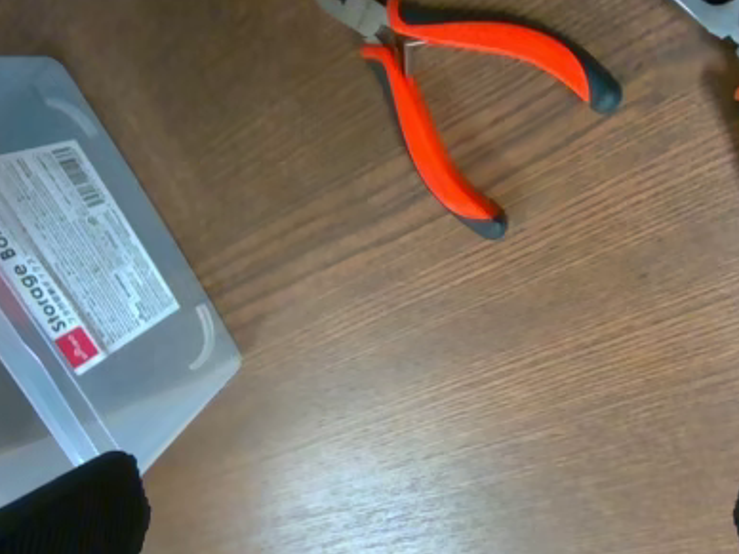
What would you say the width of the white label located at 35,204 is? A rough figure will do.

81mm

